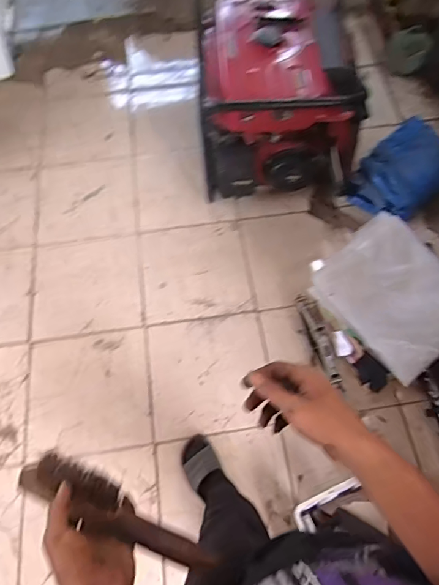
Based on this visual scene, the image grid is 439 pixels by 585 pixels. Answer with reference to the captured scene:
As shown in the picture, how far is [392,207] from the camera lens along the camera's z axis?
1.696 m

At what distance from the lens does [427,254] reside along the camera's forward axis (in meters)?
1.311

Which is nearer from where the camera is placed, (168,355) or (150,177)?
(168,355)

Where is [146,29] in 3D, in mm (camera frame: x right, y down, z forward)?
(-343, -1241, 2106)

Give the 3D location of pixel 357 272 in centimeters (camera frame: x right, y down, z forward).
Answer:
(40.5, -6.0, 130.4)

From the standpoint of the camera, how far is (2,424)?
1482 millimetres

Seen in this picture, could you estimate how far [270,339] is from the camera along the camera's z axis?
1.592 meters

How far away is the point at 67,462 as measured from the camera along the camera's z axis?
51.1 centimetres

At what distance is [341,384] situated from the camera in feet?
4.738

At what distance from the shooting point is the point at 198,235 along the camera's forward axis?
5.765 feet

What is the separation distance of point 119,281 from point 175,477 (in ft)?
2.359

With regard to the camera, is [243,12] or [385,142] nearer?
[243,12]

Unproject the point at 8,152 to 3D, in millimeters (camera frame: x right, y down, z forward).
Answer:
(-894, -593, 1917)

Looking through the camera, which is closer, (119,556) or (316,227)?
(119,556)

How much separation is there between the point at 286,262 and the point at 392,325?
1.824ft

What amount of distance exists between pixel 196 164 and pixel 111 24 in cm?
86.6

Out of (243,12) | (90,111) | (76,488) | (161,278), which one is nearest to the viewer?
(76,488)

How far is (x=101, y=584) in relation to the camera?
0.415 m

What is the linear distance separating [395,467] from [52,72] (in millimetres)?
2197

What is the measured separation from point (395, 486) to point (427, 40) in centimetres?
193.3

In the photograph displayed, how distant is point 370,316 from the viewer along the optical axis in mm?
1289

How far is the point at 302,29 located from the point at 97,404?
139.2 cm

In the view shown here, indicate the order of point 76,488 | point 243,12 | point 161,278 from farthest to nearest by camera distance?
point 161,278 → point 243,12 → point 76,488
